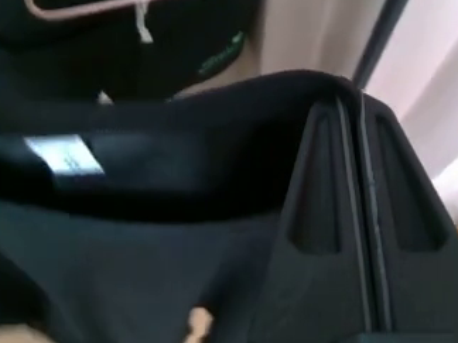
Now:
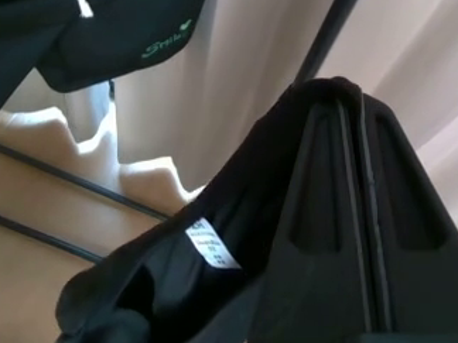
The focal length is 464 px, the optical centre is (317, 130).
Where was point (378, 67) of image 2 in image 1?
[432, 56]
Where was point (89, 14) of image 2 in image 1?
[149, 40]
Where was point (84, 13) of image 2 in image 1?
[144, 39]
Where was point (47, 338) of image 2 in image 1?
hidden
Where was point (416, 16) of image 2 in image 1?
out of view
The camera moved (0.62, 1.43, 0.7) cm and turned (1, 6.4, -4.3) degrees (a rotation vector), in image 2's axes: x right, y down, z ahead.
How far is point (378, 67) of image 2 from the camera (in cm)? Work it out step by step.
Same point in image 1: (432, 56)
Lens distortion: small
Without the rotation = (432, 56) rotated by (-1, -6.4, 4.3) degrees = (383, 72)
Parallax in x = 383 - 378 = 5 px, too small to triangulate
Depth by eye ≈ 81.8 cm
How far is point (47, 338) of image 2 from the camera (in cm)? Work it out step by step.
Same point in image 1: hidden, so can't triangulate
Depth by eye ≈ 102.3 cm
